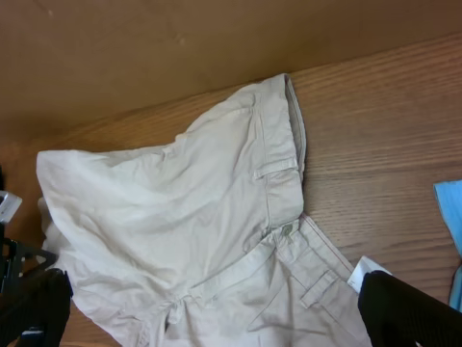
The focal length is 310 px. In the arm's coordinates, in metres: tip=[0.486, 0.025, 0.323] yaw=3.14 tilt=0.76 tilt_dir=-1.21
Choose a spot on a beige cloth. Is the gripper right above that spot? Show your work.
Beige cloth: pixel (201, 265)
Where the gripper would land: (299, 266)
Error right in the image ≈ -0.134 m
Error up in the image ≈ 0.001 m
Image right, in the arm's axes = (cos(yaw), sin(yaw)) = (cos(3.14), sin(3.14)) = (-1.000, 0.002)
Image up, in the arm's axes = (-sin(yaw), cos(yaw)) = (-0.002, -1.000)
Move = error right · image right + error up · image up = -0.134 · (-1.000, 0.002) + 0.001 · (-0.002, -1.000) = (0.134, -0.001) m
New position = tip + move = (0.486, 0.025) + (0.134, -0.001) = (0.620, 0.024) m
Distance to move = √(0.134² + (-0.001)²) = 0.134 m
Lined up (within 0.02 m)? 0.134 ≥ 0.02, so no
